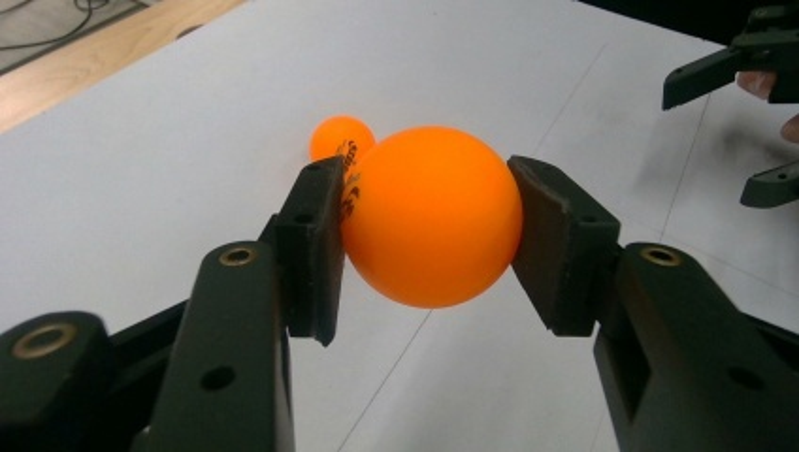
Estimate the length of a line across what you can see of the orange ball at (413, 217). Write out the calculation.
Real size ≈ 4.2 cm
Opposite edges: (343, 217), (521, 217)
Apparent size = 521 - 343 = 178 px
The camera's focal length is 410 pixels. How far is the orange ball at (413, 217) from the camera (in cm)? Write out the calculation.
Depth = focal length × real size / apparent size = 410 × 4.2 / 178 = 9.7 cm
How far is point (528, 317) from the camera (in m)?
0.213
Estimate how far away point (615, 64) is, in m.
0.353
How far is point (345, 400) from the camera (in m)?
0.185
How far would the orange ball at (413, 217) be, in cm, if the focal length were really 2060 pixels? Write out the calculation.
Depth = focal length × real size / apparent size = 2060 × 4.2 / 178 = 48.6 cm
